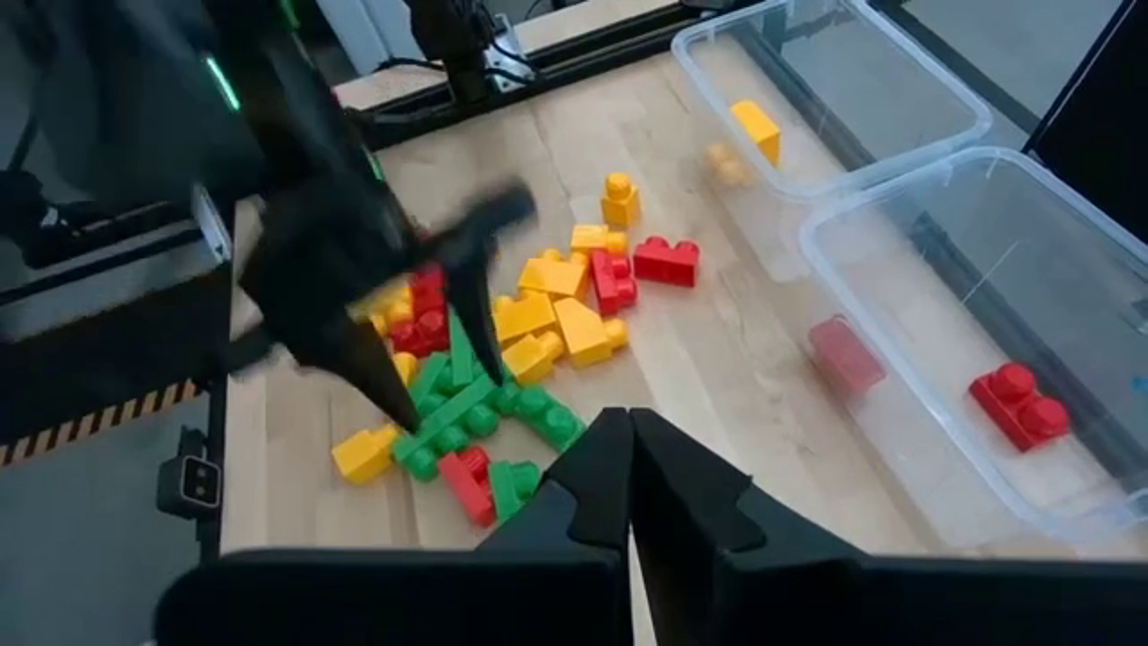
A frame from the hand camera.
For the yellow block at [361, 454] to be kept by the crop, which half of the frame should be trimmed off, left or right?
=> right
Placing a thin print of this photo face up on a lightbox and looking down, which side would the yellow block at [361, 454] appear on: left or right?
=> left
Does dragging the red block at [1030, 415] leftward take it away from the middle of the image?
=> no
